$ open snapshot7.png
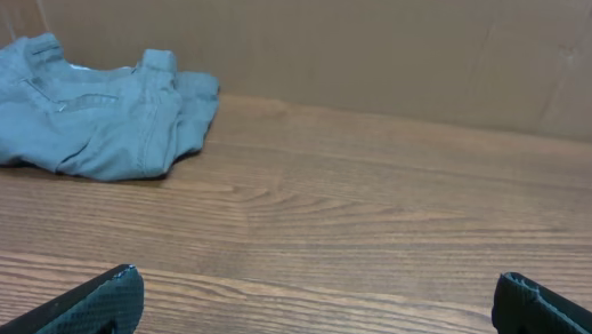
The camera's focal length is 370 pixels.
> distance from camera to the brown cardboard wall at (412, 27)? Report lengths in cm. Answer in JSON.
{"answer_cm": 53.5}
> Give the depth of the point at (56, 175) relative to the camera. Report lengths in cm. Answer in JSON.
{"answer_cm": 39.8}
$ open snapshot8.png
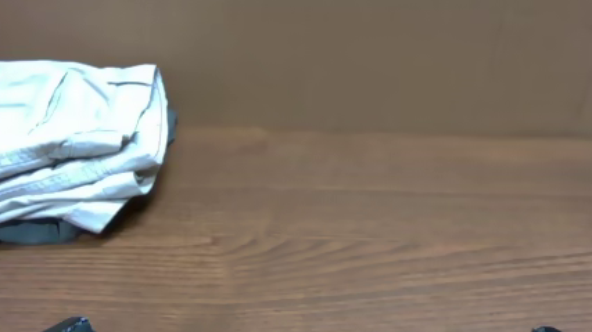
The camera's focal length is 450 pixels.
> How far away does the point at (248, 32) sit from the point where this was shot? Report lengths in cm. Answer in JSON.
{"answer_cm": 56.8}
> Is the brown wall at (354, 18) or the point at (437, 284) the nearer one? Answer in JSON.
{"answer": "point at (437, 284)"}
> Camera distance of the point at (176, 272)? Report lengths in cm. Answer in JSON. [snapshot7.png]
{"answer_cm": 30.5}
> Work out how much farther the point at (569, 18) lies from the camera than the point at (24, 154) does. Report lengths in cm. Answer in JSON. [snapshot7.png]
{"answer_cm": 12.9}
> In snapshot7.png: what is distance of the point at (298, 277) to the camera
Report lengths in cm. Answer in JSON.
{"answer_cm": 31.1}
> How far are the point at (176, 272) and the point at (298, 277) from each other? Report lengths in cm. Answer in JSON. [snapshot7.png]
{"answer_cm": 9.8}
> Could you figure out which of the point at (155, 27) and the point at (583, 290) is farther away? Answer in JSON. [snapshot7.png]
{"answer": "point at (155, 27)"}
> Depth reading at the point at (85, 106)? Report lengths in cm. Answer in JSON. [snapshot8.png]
{"answer_cm": 48.8}
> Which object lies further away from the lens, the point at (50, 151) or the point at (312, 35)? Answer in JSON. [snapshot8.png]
{"answer": "point at (312, 35)"}
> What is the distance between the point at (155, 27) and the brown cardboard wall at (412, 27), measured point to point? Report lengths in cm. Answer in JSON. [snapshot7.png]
{"answer_cm": 39.1}
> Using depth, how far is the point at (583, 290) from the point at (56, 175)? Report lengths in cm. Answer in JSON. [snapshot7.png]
{"answer_cm": 52.6}
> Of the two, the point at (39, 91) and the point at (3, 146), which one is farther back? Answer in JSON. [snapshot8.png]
{"answer": "point at (39, 91)"}
